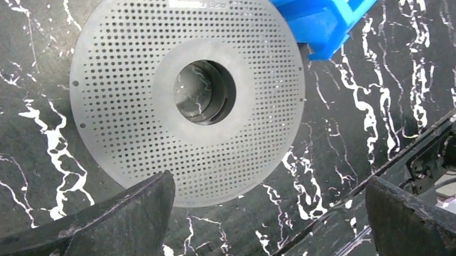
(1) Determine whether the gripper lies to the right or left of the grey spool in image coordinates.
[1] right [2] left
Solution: [1] right
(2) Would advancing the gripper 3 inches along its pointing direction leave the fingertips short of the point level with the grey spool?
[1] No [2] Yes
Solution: [2] Yes
